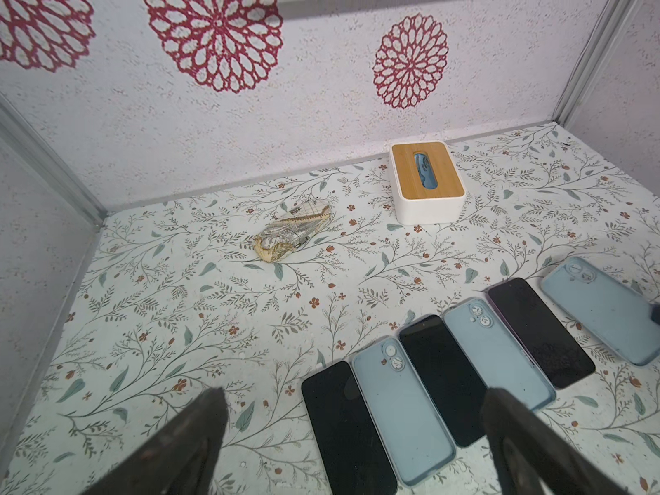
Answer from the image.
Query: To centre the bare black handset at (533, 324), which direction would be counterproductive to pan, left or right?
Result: Left
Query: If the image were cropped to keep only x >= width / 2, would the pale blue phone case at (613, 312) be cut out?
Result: No
